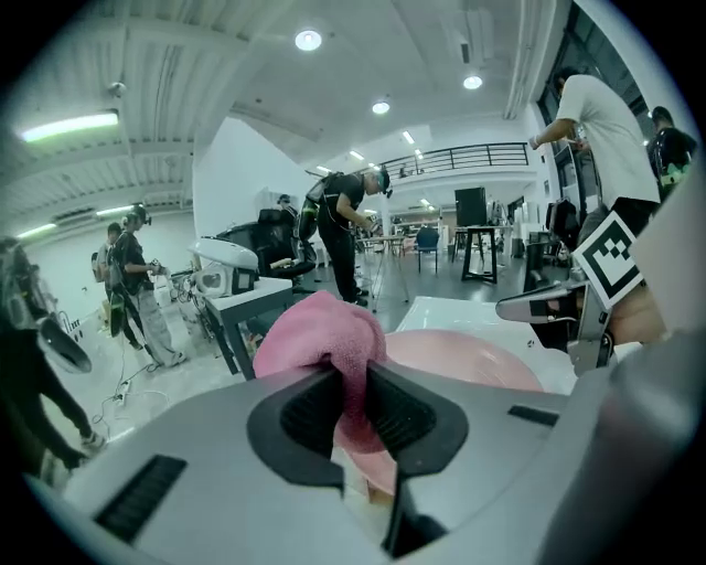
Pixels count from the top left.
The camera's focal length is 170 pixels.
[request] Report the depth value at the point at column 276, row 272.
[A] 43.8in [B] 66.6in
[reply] B
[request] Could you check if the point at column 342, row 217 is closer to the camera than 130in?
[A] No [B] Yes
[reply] B
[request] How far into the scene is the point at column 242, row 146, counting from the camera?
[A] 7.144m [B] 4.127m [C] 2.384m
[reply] C
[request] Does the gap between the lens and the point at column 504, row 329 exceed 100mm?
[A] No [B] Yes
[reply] B
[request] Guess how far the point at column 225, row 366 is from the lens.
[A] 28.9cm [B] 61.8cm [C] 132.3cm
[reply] C
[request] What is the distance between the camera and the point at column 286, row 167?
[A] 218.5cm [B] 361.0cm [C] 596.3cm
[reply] B
